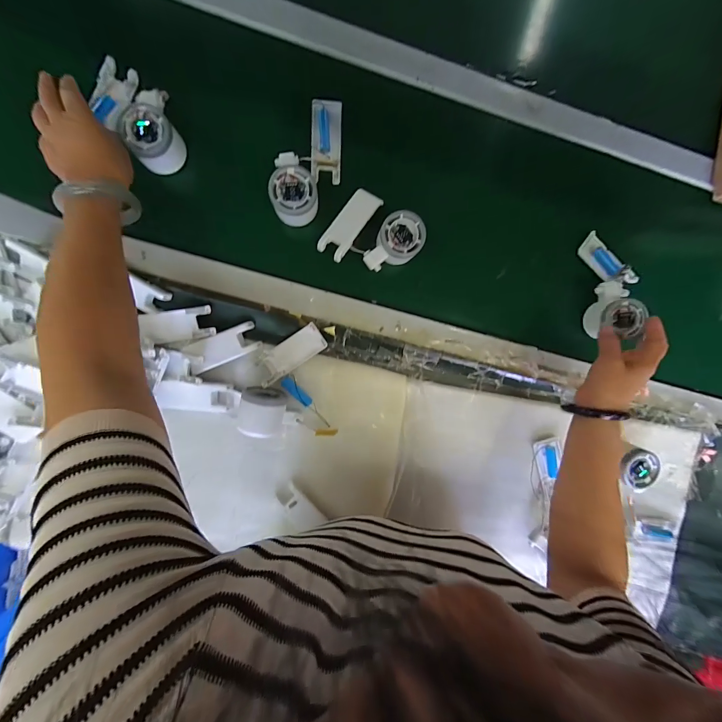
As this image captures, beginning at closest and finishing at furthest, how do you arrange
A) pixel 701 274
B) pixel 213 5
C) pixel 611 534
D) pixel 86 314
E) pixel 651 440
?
pixel 86 314 < pixel 611 534 < pixel 213 5 < pixel 651 440 < pixel 701 274

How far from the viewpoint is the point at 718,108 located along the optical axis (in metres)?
0.501

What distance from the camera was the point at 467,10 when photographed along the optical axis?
56.9cm

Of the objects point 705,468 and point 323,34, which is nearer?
point 323,34

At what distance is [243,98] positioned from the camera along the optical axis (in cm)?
43.8

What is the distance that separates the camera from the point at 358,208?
0.442 meters

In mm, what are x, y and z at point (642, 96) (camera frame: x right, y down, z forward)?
(480, -451, 552)

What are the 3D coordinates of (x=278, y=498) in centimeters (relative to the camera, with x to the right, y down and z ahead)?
(-11.8, 19.6, 46.1)

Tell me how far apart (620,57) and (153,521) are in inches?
35.28

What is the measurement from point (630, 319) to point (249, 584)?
1.786ft

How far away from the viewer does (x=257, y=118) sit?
45.1 cm

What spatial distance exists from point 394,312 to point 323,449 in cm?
22.3

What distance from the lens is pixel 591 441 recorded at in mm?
391

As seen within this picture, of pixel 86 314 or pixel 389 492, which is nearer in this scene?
pixel 86 314

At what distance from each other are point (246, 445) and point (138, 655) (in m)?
0.330

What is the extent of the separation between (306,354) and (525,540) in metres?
0.441

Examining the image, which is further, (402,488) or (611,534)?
(402,488)

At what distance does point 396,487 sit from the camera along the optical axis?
0.489 metres

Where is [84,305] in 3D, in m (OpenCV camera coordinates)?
(-0.222, -0.045, 0.260)

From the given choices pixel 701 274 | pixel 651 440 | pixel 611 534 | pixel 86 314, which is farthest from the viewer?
pixel 701 274

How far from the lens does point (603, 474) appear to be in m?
0.378

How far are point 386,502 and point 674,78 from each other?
0.824m

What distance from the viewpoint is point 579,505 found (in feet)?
1.258
